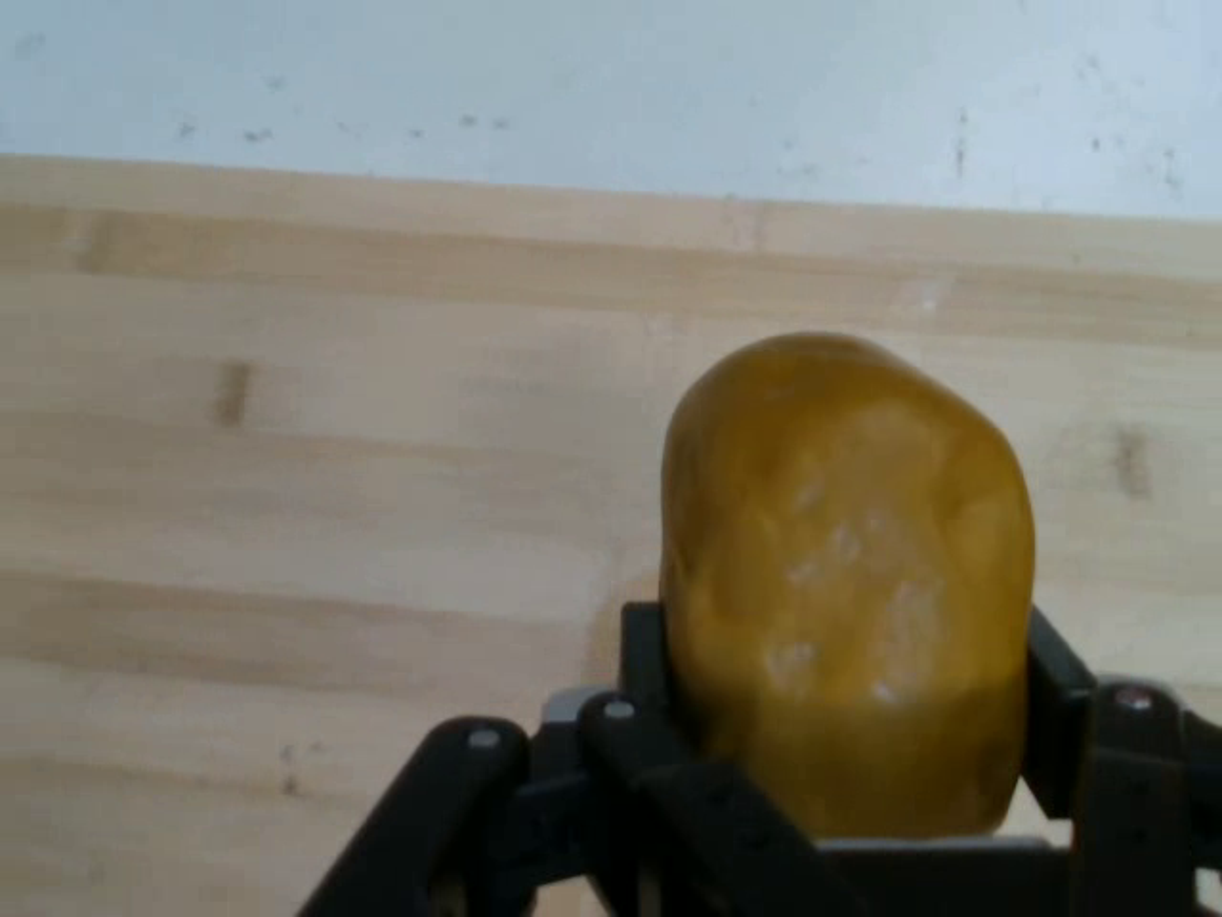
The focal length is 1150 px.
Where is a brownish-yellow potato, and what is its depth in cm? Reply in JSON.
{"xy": [850, 530], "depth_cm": 14.9}
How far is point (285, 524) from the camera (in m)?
0.32
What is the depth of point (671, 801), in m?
0.11
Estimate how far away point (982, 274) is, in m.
0.34
